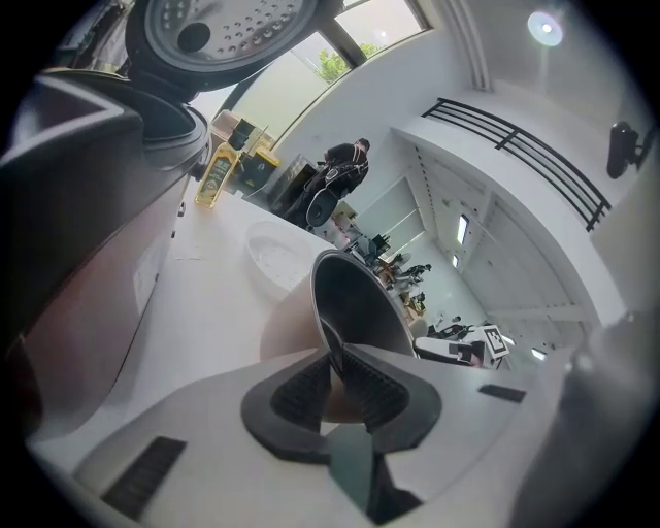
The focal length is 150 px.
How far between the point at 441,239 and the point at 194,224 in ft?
20.528

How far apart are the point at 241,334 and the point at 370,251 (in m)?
3.651

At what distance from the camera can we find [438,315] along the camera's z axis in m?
4.395

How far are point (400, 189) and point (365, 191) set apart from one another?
0.997 meters

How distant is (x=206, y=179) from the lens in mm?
240

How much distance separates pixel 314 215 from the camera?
5.661 feet

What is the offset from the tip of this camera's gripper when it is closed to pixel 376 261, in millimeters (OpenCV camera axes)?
(1327, -239, 4554)

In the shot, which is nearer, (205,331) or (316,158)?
(205,331)

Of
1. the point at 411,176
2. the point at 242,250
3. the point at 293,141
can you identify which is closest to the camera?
the point at 242,250

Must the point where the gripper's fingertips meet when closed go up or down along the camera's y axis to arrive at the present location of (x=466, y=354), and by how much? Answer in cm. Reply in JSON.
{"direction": "down", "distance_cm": 8.1}

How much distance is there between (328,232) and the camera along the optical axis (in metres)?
2.729

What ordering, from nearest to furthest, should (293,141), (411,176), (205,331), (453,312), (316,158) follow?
(205,331) < (293,141) < (316,158) < (411,176) < (453,312)

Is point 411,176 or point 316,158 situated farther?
point 411,176

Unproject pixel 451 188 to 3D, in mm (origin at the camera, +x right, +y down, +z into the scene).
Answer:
(2324, -1569, 2442)

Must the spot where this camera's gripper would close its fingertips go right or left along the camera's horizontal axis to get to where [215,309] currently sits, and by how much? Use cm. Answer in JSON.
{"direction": "left", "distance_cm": 17.2}

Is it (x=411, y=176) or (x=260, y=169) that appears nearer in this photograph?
(x=260, y=169)

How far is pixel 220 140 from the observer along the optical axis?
1.192 m

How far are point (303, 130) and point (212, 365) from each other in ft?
9.233

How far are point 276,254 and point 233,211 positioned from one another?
164mm

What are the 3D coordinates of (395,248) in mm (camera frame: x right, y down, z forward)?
(2306, -724, 5527)

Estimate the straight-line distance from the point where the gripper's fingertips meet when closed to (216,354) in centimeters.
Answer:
16.2

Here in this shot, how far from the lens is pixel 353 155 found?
145.5 cm

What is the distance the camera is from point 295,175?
1.771 metres

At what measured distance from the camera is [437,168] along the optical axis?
7.807 ft

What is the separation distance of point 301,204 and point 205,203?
162.3cm

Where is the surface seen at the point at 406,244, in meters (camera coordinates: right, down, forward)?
(2.774, -0.854, 5.528)

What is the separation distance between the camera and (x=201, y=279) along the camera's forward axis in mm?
191
